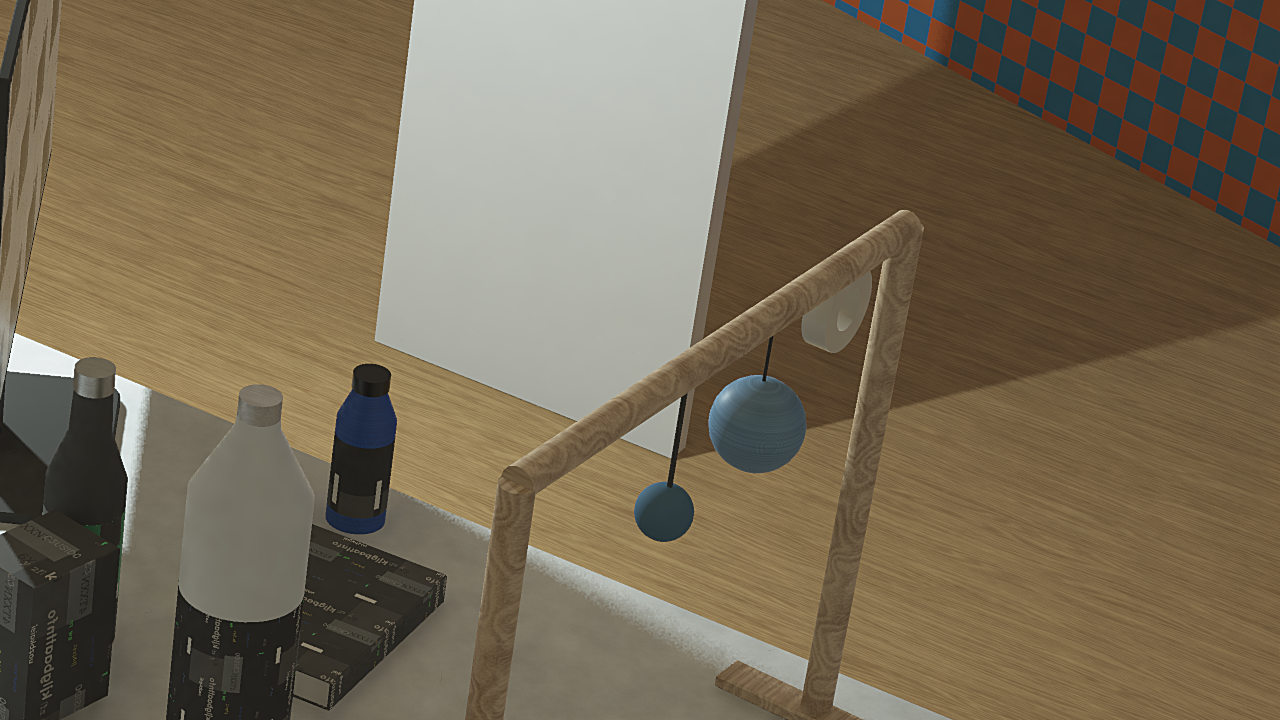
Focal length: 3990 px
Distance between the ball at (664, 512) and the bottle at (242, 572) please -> approximately 0.31m
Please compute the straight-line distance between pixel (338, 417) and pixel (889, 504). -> approximately 1.66m
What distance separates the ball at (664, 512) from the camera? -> approximately 2.62m
